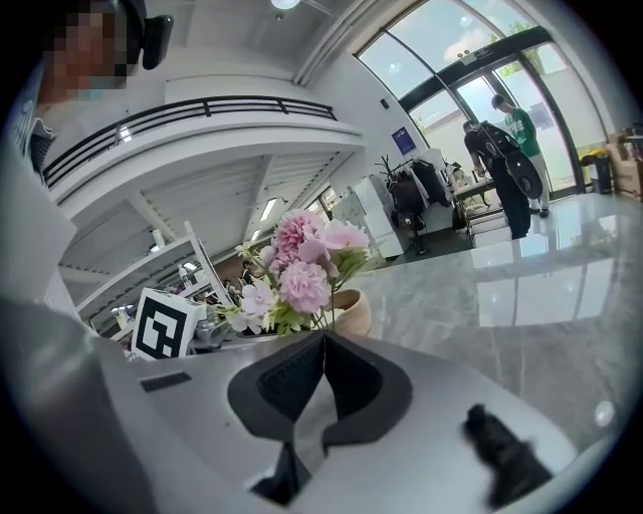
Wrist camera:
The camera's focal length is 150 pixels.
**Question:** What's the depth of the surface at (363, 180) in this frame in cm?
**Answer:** Around 282 centimeters.

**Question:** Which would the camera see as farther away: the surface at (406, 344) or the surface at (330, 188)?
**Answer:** Probably the surface at (330, 188).

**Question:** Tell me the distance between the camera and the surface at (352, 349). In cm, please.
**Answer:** It's about 8 centimeters away.

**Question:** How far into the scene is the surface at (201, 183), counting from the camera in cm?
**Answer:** It's 183 centimeters away.

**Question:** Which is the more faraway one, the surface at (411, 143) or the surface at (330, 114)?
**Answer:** Farther: the surface at (330, 114)

